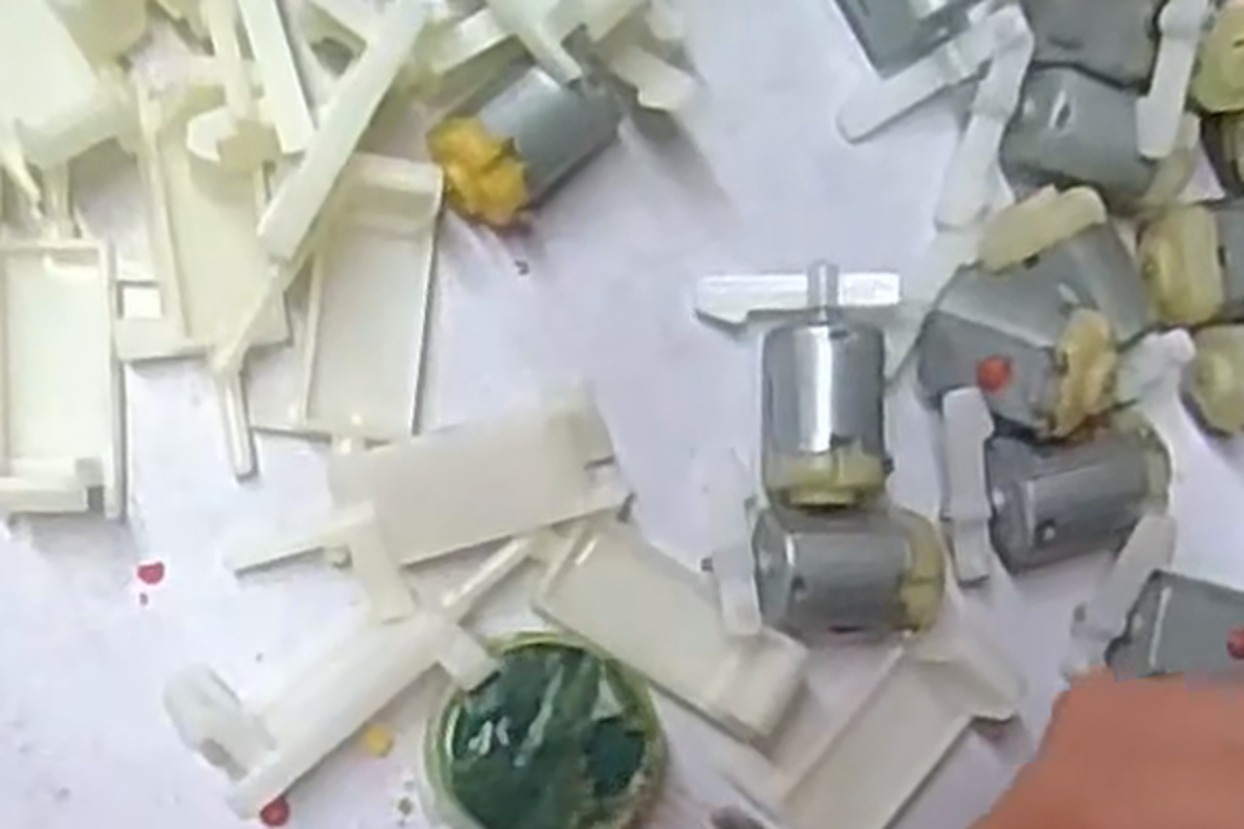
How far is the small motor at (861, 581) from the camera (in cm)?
24.2
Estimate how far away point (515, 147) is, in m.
0.231
